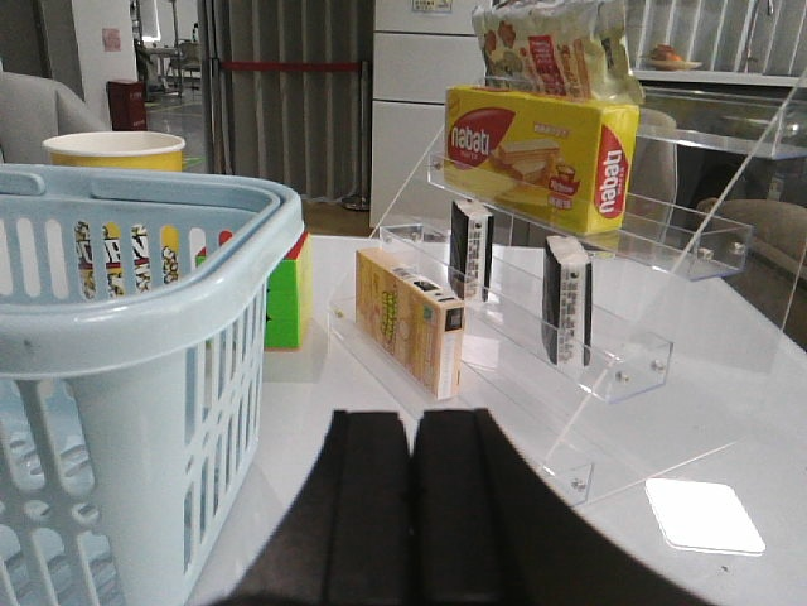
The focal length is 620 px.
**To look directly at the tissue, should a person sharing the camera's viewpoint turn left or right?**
Right

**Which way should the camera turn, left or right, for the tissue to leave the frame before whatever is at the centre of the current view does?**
Left

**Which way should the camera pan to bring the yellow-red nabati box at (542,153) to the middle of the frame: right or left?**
Right

